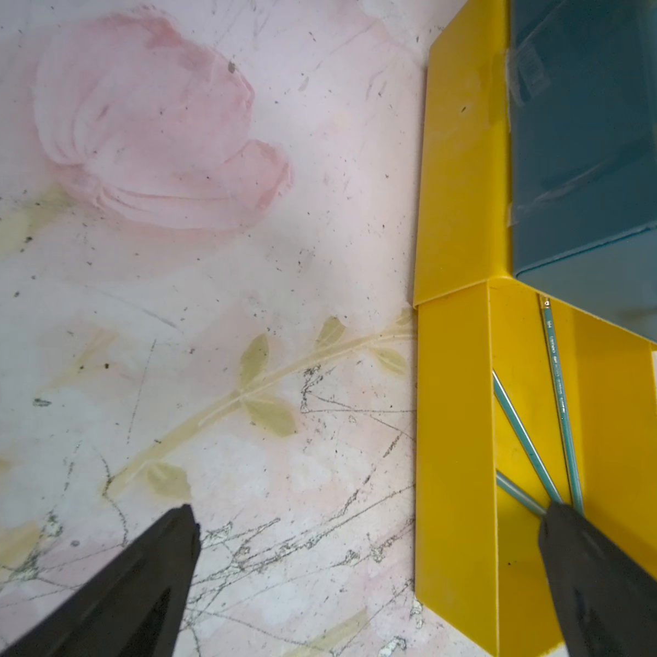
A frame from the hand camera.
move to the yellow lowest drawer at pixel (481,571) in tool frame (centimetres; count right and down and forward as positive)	(+5.2, +8.7, +4.1)
